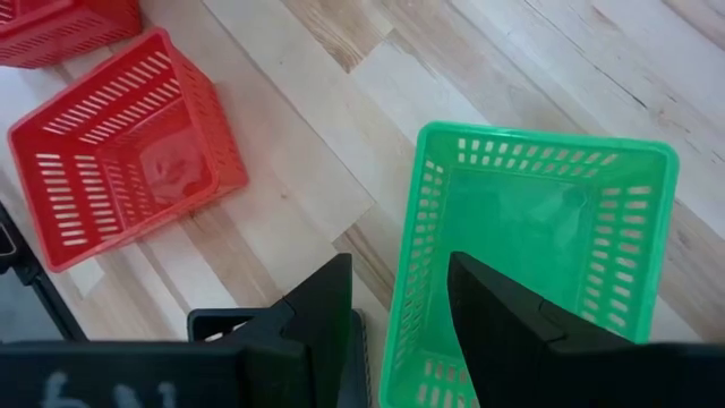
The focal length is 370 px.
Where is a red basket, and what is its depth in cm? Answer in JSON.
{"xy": [125, 146], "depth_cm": 30.7}
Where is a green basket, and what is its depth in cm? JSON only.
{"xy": [545, 202], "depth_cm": 22.0}
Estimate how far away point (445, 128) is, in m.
0.179
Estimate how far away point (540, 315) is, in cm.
6.6
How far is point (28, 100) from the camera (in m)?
0.339
